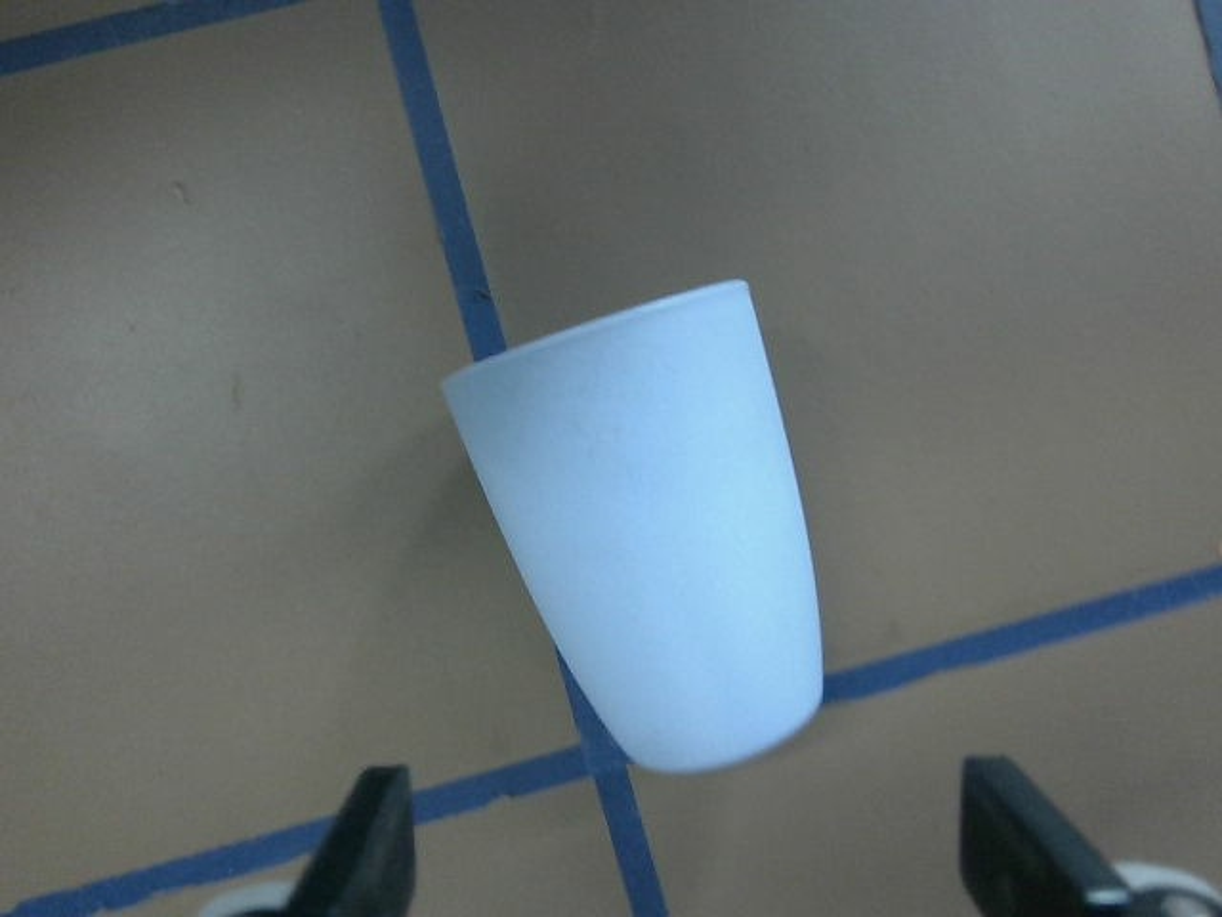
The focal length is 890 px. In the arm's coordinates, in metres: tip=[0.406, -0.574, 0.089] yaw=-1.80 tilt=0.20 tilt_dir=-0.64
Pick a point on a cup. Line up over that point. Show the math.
Cup: at (625, 444)
Going straight down, the gripper lands at: (650, 719)
Error right in the image ≈ -0.007 m
Error up in the image ≈ 0.064 m
Image right, in the arm's axes = (cos(yaw), sin(yaw)) = (cos(-1.80), sin(-1.80)) = (-0.227, -0.974)
Image up, in the arm's axes = (-sin(yaw), cos(yaw)) = (0.974, -0.227)
Move = error right × image right + error up × image up = -0.007 × (-0.227, -0.974) + 0.064 × (0.974, -0.227) = (0.064, -0.008) m
New position = tip + move = (0.406, -0.574) + (0.064, -0.008) = (0.470, -0.582) m
Length of the move = √(0.064² + (-0.008)²) = 0.064 m
Lined up to begin with (within 0.02 m)? 0.064 ≥ 0.02, so no
